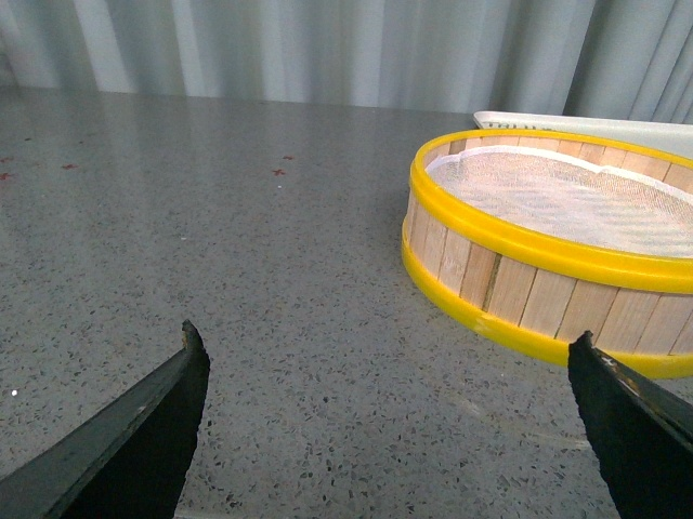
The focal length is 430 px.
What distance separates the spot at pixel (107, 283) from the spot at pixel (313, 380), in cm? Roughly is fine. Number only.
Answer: 15
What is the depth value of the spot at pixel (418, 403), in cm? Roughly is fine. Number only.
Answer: 19
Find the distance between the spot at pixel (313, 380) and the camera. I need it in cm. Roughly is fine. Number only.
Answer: 20
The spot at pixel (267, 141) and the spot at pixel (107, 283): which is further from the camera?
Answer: spot at pixel (267, 141)
